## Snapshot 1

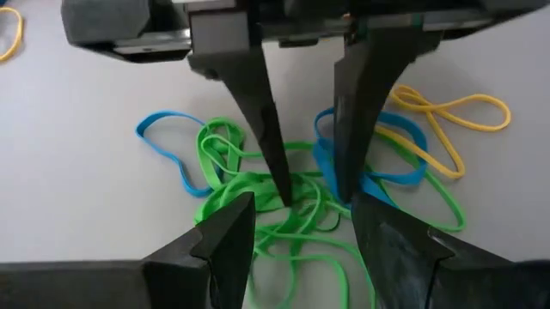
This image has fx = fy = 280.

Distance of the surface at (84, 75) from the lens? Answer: 21.6 centimetres.
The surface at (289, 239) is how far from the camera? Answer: 14.0 centimetres.
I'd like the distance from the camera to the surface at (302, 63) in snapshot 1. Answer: 20.1 centimetres.
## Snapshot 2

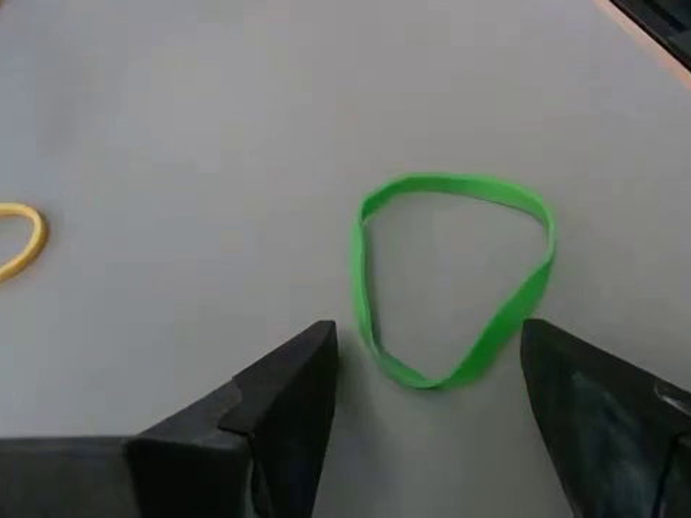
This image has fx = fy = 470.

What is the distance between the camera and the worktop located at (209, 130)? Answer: 15.5 centimetres.
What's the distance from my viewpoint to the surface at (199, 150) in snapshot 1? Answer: 16.2 centimetres.
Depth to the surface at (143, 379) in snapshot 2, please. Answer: 11.5 centimetres.
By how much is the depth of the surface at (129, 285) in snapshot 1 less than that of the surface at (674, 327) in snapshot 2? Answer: 7.0 centimetres.
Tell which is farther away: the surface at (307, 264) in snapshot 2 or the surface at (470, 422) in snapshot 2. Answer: The surface at (307, 264) in snapshot 2.
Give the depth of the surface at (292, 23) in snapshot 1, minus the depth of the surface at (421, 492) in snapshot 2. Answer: 2.3 centimetres.
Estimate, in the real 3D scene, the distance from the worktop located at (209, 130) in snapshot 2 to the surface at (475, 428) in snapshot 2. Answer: 12.0 centimetres.
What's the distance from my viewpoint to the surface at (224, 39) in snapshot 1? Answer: 10.1 centimetres.
